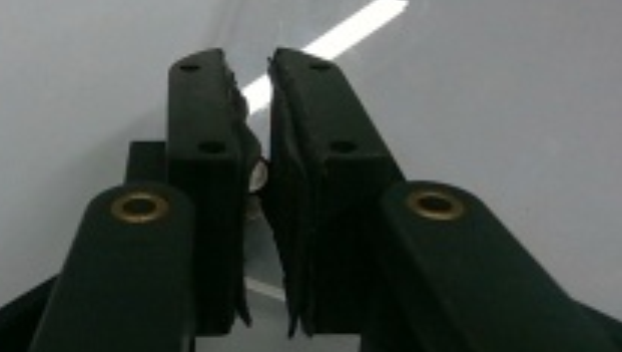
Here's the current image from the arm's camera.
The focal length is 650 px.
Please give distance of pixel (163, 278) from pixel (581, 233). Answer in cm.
I get 8.4 centimeters.
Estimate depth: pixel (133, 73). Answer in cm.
I'd estimate 12.4 centimeters.
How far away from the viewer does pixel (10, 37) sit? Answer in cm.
The depth is 12.4 centimeters.
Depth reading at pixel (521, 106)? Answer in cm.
Close to 13.3 centimeters.
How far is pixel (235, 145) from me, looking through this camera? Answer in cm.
It's roughly 8.4 centimeters from the lens.
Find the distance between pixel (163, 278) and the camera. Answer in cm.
I'd estimate 6.5 centimeters.
